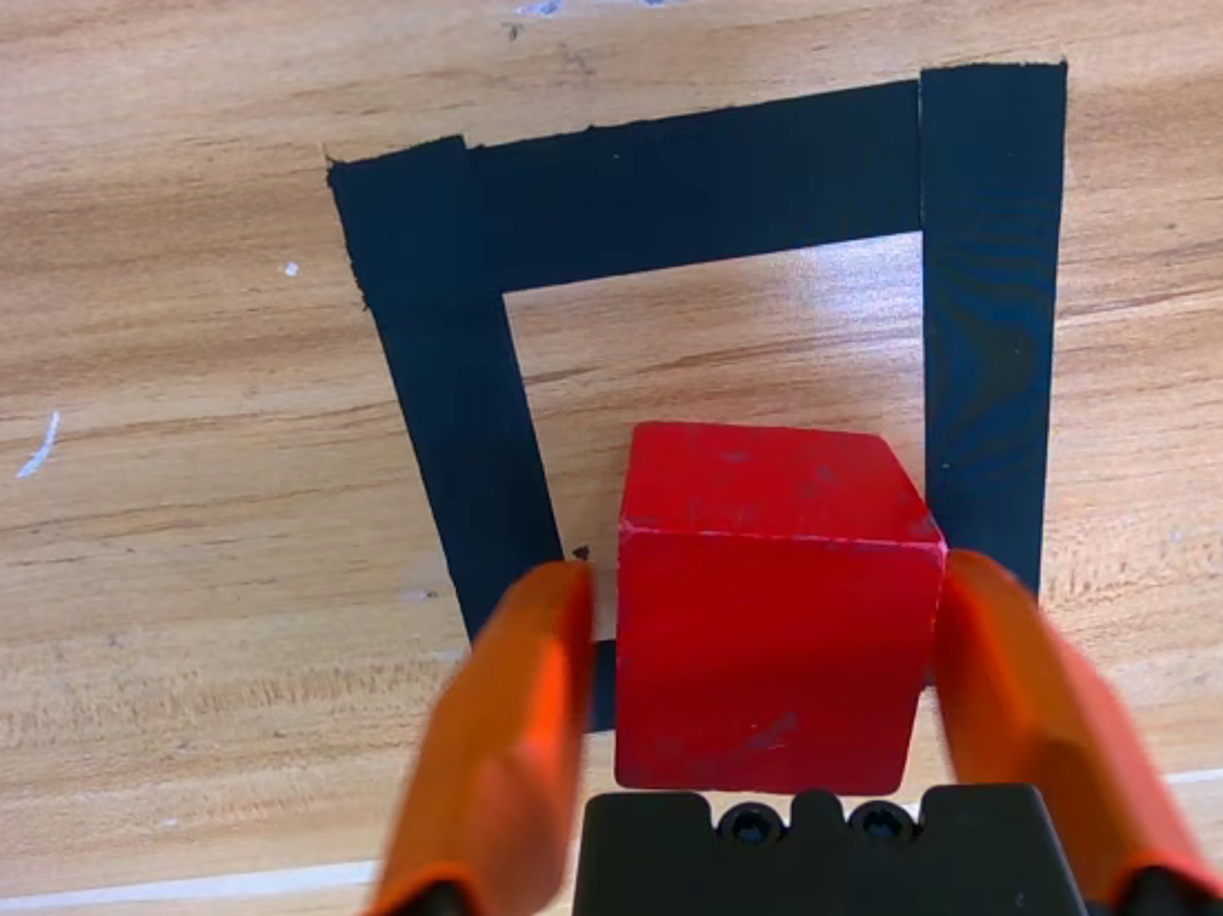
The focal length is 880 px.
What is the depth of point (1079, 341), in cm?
13.4
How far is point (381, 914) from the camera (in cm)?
8.4
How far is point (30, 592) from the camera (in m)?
0.151
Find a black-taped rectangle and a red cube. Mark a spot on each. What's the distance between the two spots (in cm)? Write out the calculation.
Black-taped rectangle: at (728, 187), depth ~ 12.4 cm
Red cube: at (772, 625), depth ~ 11.0 cm
Offset in the image plane ~ 6.1 cm
Depth offset = 12.4 - 11.0 = 1.4 cm
Total distance = sqrt(offset in the image plane**2 + depth offset**2) = sqrt(6.1**2 + 1.4**2) = 6.3 cm
